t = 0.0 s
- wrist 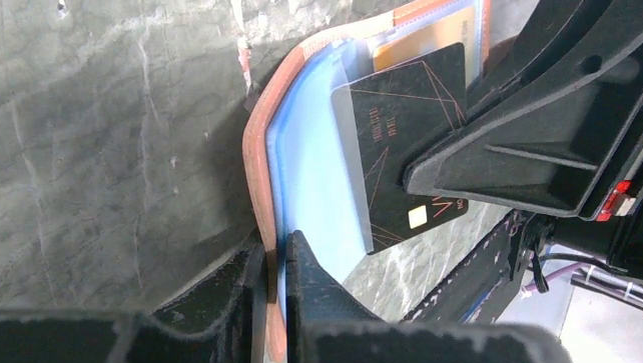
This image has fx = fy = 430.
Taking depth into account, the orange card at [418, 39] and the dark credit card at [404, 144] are 4.1 centimeters apart.
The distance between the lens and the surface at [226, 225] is 14.8 centimeters.
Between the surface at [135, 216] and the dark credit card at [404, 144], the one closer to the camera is the surface at [135, 216].
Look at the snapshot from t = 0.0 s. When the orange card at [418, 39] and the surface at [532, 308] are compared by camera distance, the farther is the surface at [532, 308].
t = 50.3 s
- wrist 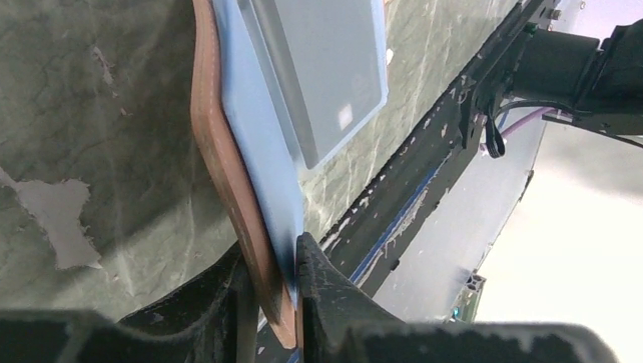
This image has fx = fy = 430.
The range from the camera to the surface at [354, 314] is 7.9 centimeters.
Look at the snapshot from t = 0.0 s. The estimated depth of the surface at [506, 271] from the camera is 41.9 centimeters.
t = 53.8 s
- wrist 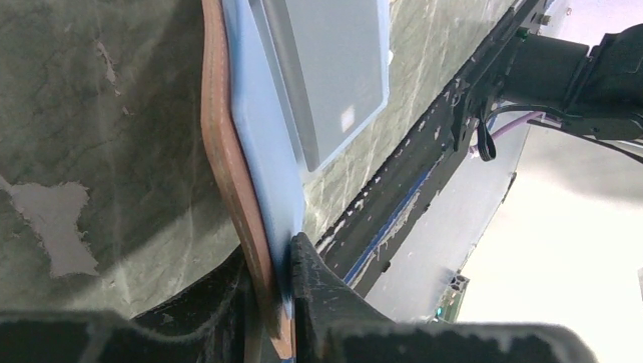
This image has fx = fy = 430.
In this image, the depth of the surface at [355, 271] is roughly 31.0 centimeters.
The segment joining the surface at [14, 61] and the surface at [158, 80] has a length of 3.7 centimeters.
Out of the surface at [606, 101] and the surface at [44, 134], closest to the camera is the surface at [44, 134].
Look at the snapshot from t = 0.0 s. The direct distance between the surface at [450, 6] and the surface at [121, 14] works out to 12.5 centimeters.
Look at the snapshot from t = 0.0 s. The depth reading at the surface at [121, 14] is 10.4 centimeters.
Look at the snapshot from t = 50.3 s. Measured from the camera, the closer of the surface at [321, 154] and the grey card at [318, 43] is the grey card at [318, 43].
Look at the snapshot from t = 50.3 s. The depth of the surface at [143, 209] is 13.9 centimeters.
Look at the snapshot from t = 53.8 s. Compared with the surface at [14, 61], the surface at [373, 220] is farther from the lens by 21.9 centimeters.
